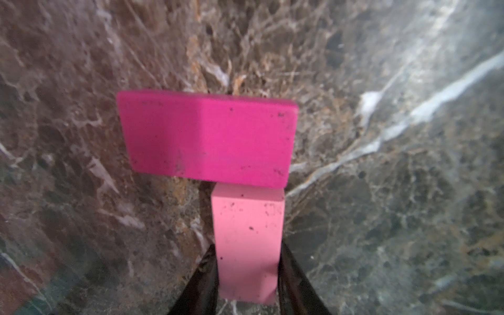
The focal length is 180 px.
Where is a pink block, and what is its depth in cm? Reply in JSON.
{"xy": [247, 208], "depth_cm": 6.9}
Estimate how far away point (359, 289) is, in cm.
9.8
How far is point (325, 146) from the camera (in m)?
0.071
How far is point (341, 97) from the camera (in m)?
0.064
